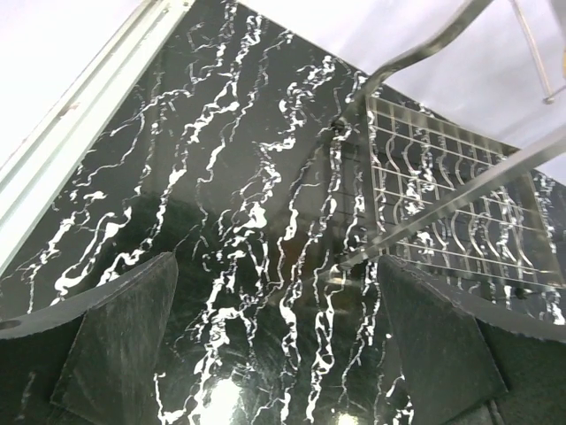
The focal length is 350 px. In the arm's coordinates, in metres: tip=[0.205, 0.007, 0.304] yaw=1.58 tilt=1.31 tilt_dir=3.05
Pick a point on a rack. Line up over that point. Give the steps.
Rack: pixel (441, 208)
Spot straight below the gripper: (190, 330)
Error right in the picture ≈ 0.209 m
Error up in the picture ≈ 0.108 m
Picture right, in the arm's axes = (cos(yaw), sin(yaw)) = (cos(1.58), sin(1.58)) = (-0.009, 1.000)
Picture up, in the arm's axes = (-sin(yaw), cos(yaw)) = (-1.000, -0.009)
Move = error right * picture right + error up * picture up = 0.209 * (-0.009, 1.000) + 0.108 * (-1.000, -0.009) = (-0.110, 0.208) m
New position = tip + move = (0.205, 0.007) + (-0.110, 0.208) = (0.095, 0.215) m
Length of the move = sqrt((-0.110)^2 + 0.208^2) = 0.235 m
Lined up before moving (within 0.02 m)? 0.235 >= 0.02, so no
